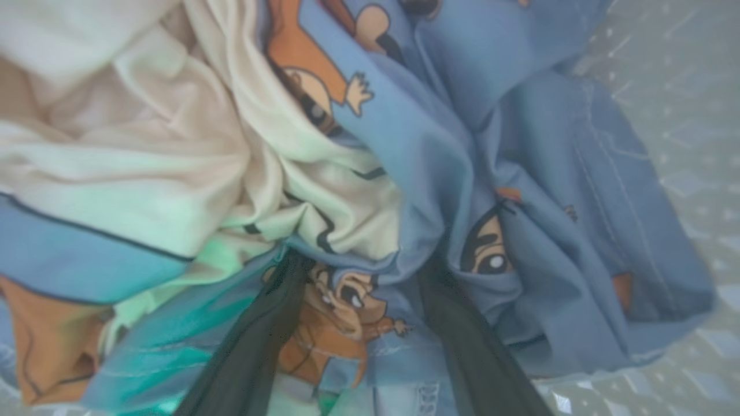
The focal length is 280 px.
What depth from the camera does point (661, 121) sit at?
11.7 centimetres

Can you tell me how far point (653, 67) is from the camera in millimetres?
112

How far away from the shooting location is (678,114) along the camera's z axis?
4.58 inches

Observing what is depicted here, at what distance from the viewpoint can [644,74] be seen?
11.3 centimetres

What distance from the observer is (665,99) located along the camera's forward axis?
11.5 centimetres

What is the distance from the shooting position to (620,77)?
0.369 feet

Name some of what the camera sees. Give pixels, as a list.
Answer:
- clothes [404, 145]
